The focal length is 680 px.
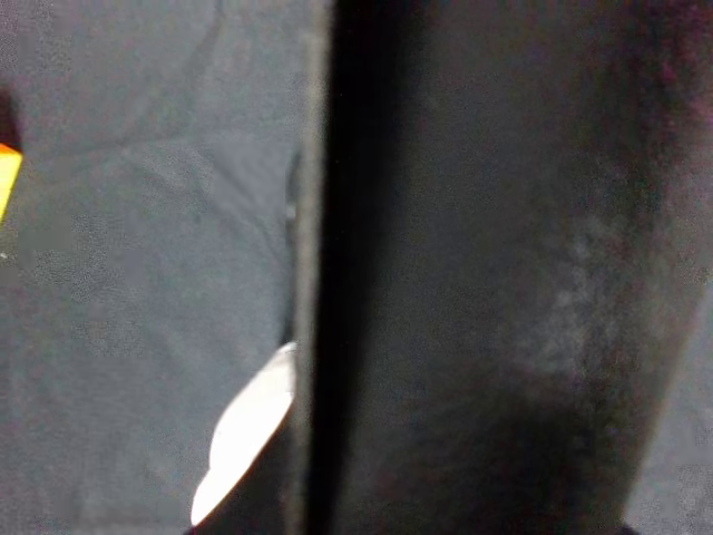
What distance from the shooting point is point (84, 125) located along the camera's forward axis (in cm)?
33.6

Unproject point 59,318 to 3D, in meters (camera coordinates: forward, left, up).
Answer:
(0.354, 0.153, -0.028)

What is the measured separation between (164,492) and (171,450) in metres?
0.024

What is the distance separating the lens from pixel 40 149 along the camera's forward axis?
341 mm

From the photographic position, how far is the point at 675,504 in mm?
332

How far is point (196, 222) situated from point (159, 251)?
24 millimetres

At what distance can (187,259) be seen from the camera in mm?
341

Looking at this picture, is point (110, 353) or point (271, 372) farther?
point (110, 353)

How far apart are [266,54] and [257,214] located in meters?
0.076

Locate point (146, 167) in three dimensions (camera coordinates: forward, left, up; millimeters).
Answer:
(336, 103, 47)

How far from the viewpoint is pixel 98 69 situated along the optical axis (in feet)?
1.088

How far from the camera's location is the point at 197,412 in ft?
1.164

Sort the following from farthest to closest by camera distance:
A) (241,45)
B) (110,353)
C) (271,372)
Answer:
(110,353)
(241,45)
(271,372)

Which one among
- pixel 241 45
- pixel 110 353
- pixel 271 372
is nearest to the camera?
pixel 271 372

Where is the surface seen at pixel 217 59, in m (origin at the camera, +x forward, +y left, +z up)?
(0.324, 0.065, 0.097)

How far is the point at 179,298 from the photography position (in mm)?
345

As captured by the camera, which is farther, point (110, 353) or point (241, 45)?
point (110, 353)

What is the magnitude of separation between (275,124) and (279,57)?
0.101 feet

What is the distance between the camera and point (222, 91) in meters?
0.326

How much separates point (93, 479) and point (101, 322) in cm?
8.9

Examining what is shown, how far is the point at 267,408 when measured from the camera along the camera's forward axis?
23.1 centimetres
